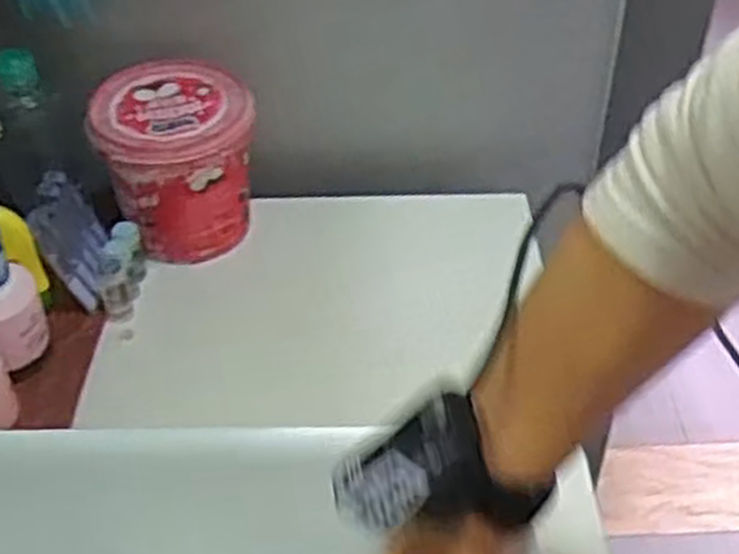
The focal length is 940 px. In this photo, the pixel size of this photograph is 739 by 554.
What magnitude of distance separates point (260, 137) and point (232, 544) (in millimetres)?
457

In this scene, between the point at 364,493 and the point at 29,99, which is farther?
the point at 29,99

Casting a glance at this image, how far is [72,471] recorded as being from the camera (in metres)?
0.515

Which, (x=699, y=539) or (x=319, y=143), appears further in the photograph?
(x=699, y=539)

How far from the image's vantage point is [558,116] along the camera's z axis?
88.7 centimetres

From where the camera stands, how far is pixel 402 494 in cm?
39.1

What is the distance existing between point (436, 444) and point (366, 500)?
1.76 inches

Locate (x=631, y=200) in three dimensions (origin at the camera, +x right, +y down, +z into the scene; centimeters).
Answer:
(9.7, -2.8, 34.5)

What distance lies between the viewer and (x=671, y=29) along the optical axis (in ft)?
2.780

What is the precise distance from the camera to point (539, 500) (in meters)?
0.414

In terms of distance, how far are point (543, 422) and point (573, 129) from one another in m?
0.555

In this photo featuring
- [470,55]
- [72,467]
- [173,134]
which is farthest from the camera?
[470,55]

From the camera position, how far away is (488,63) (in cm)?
85.6

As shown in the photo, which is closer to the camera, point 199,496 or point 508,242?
point 199,496

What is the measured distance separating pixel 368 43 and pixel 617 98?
24.0cm

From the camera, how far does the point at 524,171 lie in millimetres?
909

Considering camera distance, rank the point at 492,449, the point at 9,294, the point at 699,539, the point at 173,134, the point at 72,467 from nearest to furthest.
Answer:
the point at 492,449, the point at 72,467, the point at 9,294, the point at 173,134, the point at 699,539

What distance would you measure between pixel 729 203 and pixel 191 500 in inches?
13.13

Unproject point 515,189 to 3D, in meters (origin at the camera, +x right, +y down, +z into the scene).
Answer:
(0.142, -0.085, 0.911)

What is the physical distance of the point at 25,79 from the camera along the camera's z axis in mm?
726

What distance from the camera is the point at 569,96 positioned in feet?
2.875

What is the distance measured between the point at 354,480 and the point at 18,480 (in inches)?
8.52

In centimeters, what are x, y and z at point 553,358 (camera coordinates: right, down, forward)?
(7.4, 3.3, 37.6)
